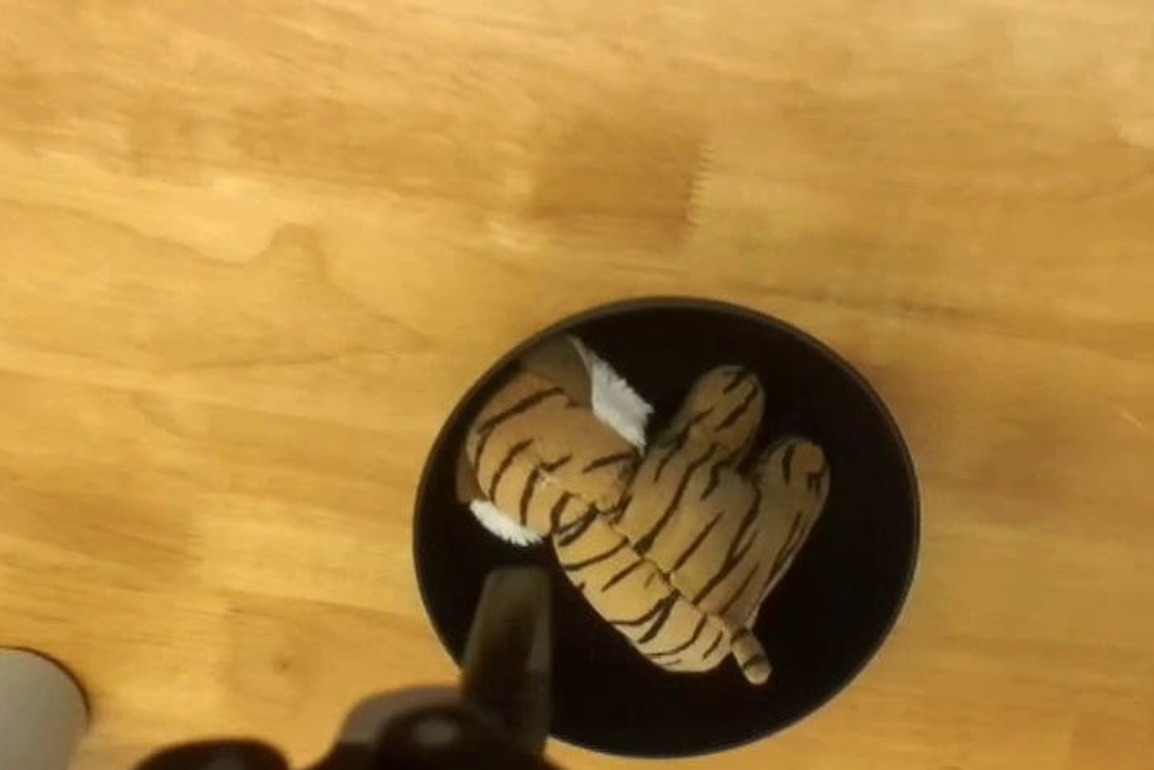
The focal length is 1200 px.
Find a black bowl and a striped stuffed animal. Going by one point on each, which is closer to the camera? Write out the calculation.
Black bowl: pixel (855, 544), depth ≈ 44.2 cm
Striped stuffed animal: pixel (694, 528), depth ≈ 37.4 cm
Compare the depths: 37.4 < 44.2
Closer: striped stuffed animal
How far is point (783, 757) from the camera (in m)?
0.519
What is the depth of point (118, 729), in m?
0.504
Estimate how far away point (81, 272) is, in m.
0.430
